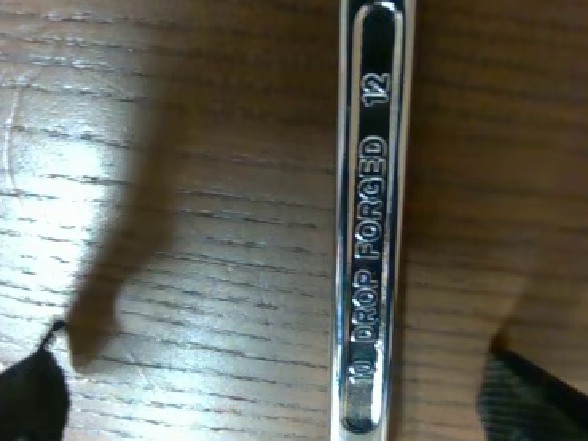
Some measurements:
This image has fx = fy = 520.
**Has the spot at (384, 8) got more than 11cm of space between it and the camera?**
No

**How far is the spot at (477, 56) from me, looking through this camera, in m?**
0.075m

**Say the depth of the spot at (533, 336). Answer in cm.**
9.4cm

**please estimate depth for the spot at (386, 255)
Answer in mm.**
86mm

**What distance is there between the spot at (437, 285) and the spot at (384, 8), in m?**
0.046m

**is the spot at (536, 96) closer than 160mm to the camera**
Yes

